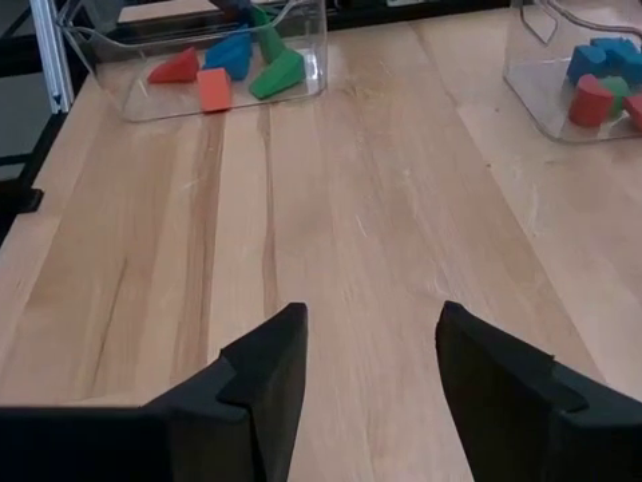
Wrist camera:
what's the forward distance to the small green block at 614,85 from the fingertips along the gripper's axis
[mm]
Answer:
That'd be 319 mm.
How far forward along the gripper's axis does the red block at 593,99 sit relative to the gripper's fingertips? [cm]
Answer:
The red block at 593,99: 30.5 cm.
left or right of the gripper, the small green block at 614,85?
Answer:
The answer is right.
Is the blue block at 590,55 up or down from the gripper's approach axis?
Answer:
To aim directly at the blue block at 590,55, the end effector must shift, in its own frame, up.
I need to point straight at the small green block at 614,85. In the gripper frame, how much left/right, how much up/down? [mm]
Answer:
In the tool frame, pointing the fingers straight at the small green block at 614,85 calls for a shift of 241 mm to the right and 53 mm up.
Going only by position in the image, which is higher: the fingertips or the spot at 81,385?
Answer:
In the image, the fingertips appear higher than the spot at 81,385.
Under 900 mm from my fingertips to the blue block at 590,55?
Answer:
yes
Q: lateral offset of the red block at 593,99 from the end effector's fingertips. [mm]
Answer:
For the red block at 593,99: 216 mm to the right.
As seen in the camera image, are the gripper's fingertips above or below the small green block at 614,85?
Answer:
The gripper's fingertips appear below the small green block at 614,85 in the camera image.
